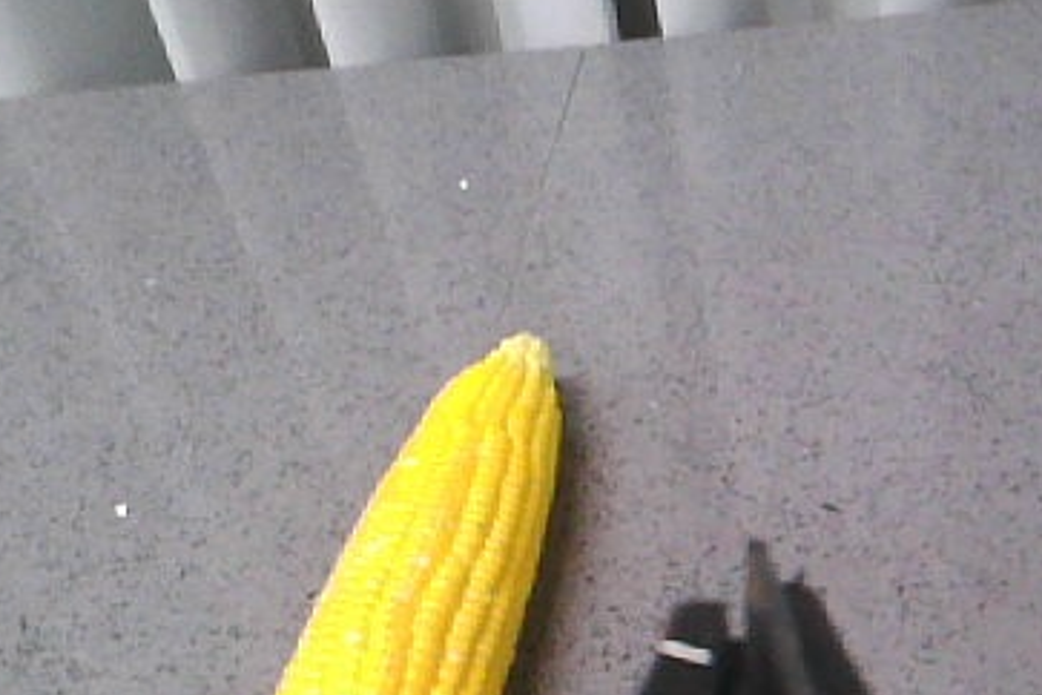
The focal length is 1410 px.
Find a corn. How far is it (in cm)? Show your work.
Pixel: (394, 682)
Edge pixels: (345, 548), (518, 625)
Span in pixels = √((518 − 345)² + (625 − 548)²) = 189 px
Actual span ≈ 4.8 cm
Distance = focal length × actual span / span in pixels = 1410 × 4.8 / 189 = 35.8 cm
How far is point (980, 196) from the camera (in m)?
0.558
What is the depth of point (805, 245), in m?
0.544
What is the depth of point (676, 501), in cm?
43.4
